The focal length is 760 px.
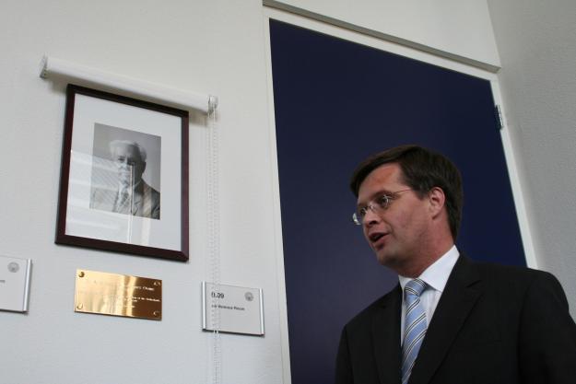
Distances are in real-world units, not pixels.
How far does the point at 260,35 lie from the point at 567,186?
1.22 m

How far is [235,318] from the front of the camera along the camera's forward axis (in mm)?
2051

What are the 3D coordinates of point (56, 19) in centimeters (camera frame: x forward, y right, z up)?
(219, -67, 50)

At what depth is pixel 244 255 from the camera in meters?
2.17

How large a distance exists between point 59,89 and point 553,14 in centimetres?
186

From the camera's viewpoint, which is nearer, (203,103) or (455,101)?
(203,103)

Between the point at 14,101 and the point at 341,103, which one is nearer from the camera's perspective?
the point at 14,101

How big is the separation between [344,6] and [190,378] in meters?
1.58

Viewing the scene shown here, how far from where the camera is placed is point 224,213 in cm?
220

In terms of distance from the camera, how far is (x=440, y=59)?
3062 mm

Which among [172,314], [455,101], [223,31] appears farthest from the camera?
[455,101]

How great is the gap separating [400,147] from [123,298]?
0.83 m

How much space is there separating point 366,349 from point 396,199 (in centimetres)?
39

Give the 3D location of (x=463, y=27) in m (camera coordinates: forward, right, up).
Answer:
(3.16, 0.73, 0.69)

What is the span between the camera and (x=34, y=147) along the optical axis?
6.46ft

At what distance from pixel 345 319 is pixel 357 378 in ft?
1.48

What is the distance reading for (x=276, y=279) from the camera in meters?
2.20

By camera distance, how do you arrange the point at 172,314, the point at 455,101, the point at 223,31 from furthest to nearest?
1. the point at 455,101
2. the point at 223,31
3. the point at 172,314

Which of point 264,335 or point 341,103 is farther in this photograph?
point 341,103

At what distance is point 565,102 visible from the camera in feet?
9.11

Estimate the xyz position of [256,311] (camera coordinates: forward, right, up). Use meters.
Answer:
(2.10, -0.09, -0.33)

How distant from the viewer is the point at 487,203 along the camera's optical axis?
9.23ft

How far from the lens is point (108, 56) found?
2.22 metres
